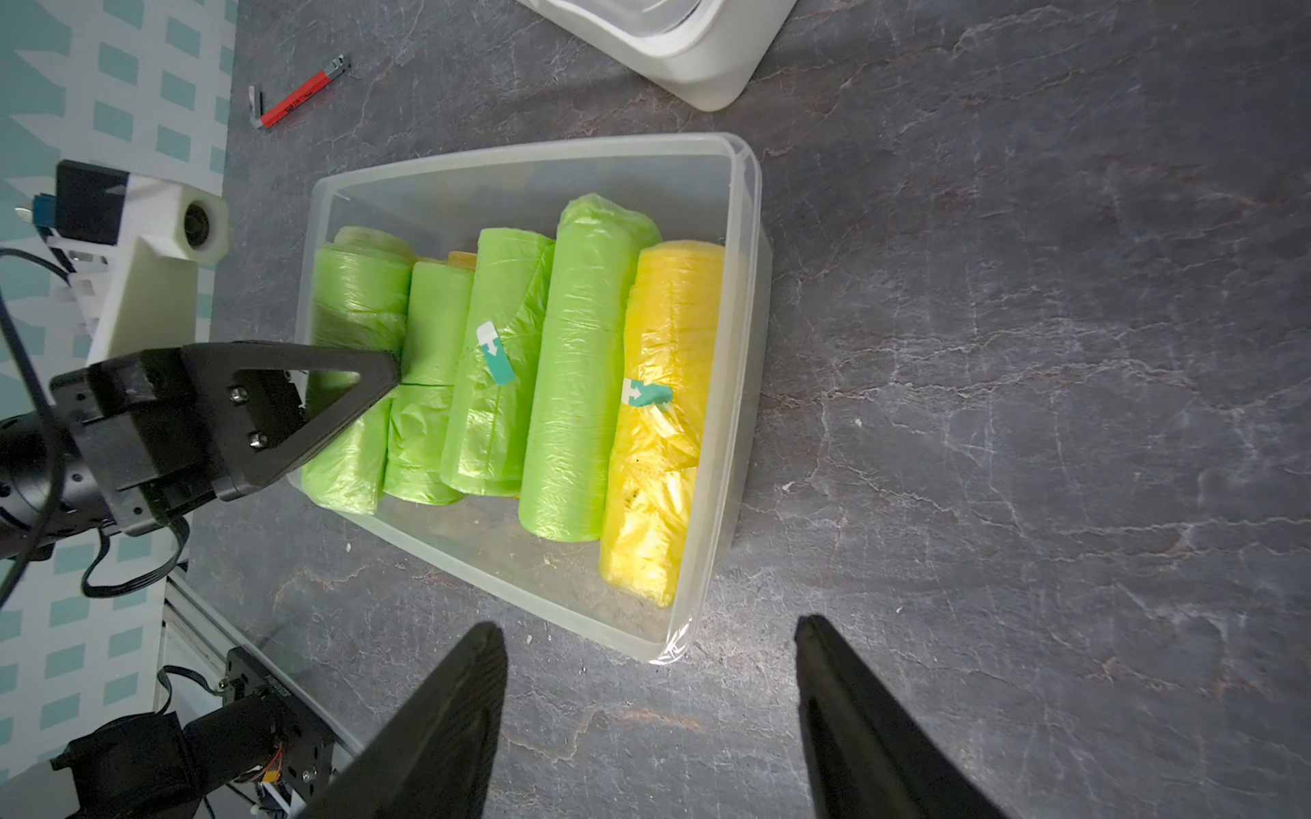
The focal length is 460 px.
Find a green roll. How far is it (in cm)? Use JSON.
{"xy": [603, 237], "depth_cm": 19.7}
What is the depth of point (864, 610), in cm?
22.9
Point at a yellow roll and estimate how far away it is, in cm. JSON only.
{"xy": [671, 319], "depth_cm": 18.2}
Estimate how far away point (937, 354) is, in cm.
21.7
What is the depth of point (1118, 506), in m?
0.187
